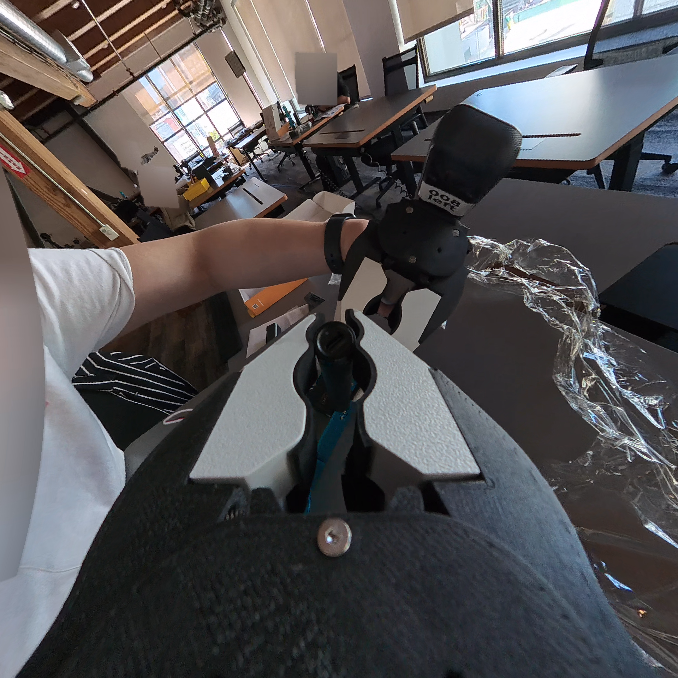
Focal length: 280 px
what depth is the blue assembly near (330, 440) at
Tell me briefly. Depth: 6.7 inches.
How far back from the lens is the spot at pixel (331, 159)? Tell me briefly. The camera is 139.7 inches from the spot at pixel (331, 159).
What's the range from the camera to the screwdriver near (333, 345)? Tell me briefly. The camera is 4.4 inches from the screwdriver near (333, 345).
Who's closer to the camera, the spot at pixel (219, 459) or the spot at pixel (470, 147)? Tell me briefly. I'd say the spot at pixel (219, 459).
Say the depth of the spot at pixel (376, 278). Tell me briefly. Depth: 8.5 inches.
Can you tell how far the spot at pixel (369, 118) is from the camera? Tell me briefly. Maybe 91.8 inches.
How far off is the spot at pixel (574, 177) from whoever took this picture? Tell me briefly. I'd say 76.4 inches.
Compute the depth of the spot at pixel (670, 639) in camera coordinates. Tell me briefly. It's 5.6 inches away.
